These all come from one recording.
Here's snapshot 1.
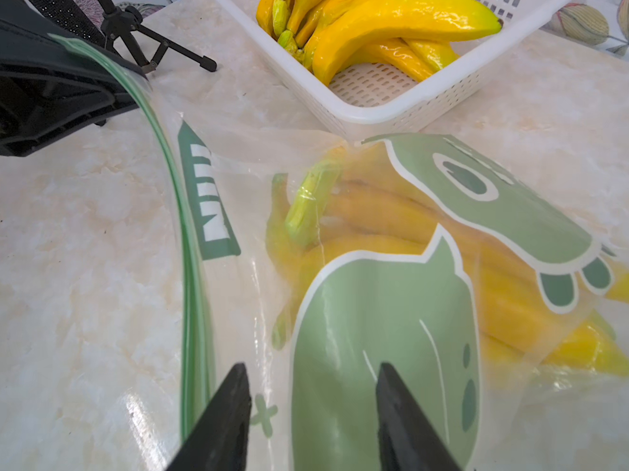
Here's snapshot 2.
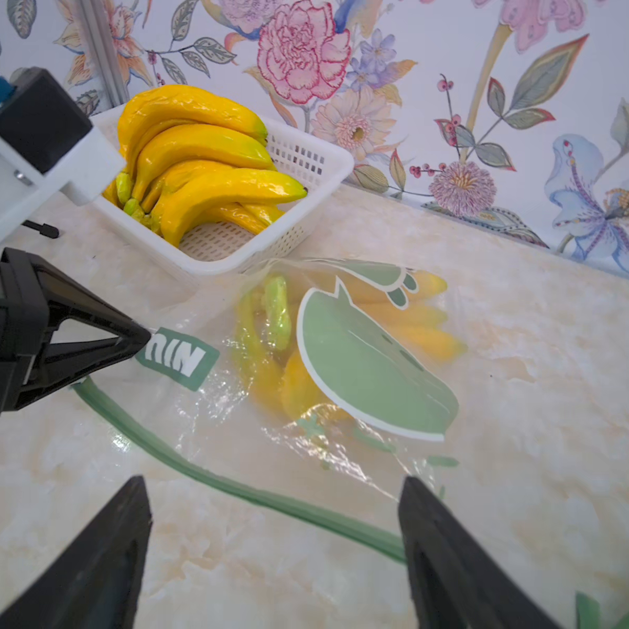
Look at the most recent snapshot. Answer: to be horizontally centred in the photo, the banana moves right.
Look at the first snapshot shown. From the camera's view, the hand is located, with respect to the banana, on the left.
